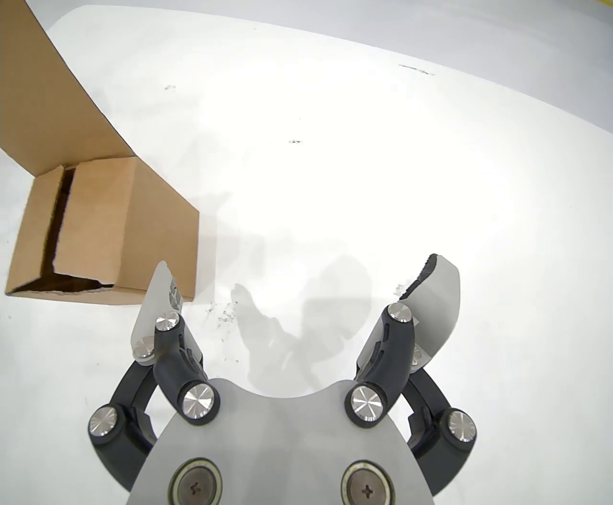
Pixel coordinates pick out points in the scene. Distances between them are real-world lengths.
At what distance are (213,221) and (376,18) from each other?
173.4 centimetres

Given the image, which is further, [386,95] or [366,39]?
[366,39]

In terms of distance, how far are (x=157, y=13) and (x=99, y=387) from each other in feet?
1.59

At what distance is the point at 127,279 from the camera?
12.1 cm

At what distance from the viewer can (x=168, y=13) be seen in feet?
1.03

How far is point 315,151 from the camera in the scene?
0.21 meters

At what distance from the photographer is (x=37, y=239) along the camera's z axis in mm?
123

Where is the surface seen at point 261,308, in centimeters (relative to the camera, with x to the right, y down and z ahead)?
(-2.4, 4.8, 18.1)

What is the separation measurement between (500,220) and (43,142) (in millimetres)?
310

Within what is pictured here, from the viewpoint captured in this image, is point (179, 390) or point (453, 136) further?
point (453, 136)

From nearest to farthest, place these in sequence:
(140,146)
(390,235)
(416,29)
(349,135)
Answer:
1. (390,235)
2. (349,135)
3. (140,146)
4. (416,29)

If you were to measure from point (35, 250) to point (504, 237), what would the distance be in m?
0.31

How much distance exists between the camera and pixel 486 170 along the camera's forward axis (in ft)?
0.60

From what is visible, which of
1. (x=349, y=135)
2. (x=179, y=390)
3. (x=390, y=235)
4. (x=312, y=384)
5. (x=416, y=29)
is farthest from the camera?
(x=416, y=29)

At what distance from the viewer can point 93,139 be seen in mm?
124

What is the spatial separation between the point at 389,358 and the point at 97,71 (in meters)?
0.46

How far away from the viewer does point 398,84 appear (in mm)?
221

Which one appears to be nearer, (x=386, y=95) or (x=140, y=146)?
(x=386, y=95)

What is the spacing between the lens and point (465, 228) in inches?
6.86

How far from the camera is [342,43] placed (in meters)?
0.25

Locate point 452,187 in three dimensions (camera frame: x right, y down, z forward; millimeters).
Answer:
(136, -51, 185)

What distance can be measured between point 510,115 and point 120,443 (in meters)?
0.34

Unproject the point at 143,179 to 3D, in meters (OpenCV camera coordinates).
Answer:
(-0.089, -0.041, 0.140)
